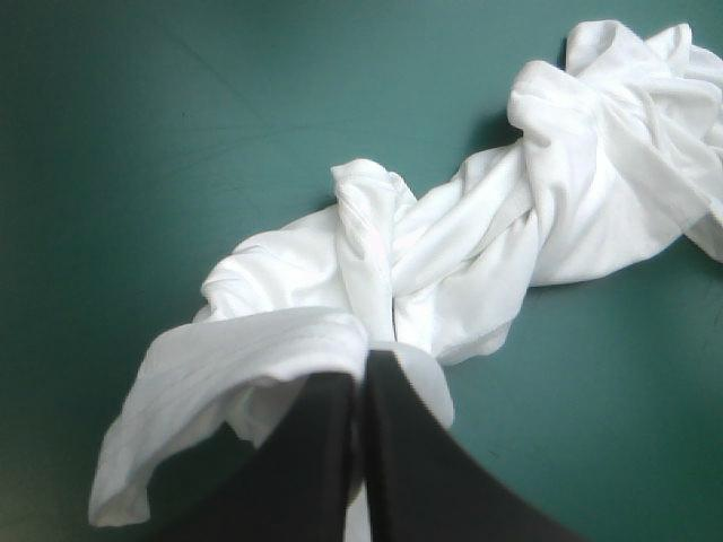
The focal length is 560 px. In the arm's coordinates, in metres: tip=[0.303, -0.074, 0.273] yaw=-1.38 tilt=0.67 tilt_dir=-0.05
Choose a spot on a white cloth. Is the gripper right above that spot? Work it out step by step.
White cloth: at (611, 172)
Spot straight below the gripper: (294, 401)
Offset right in the image ≈ 0.178 m
Offset up in the image ≈ 0.124 m
Image right, in the arm's axes = (cos(yaw), sin(yaw)) = (cos(-1.38), sin(-1.38)) = (0.190, -0.982)
Image up, in the arm's axes = (-sin(yaw), cos(yaw)) = (0.982, 0.190)
Move = offset right * image right + offset up * image up = 0.178 * (0.190, -0.982) + 0.124 * (0.982, 0.190) = (0.156, -0.151) m
Target = tip + move = (0.303, -0.074) + (0.156, -0.151) = (0.459, -0.225) m
Distance to move = sqrt(0.156^2 + (-0.151)^2) = 0.217 m
Lined up (within 0.02 m)? 0.217 >= 0.02, so no
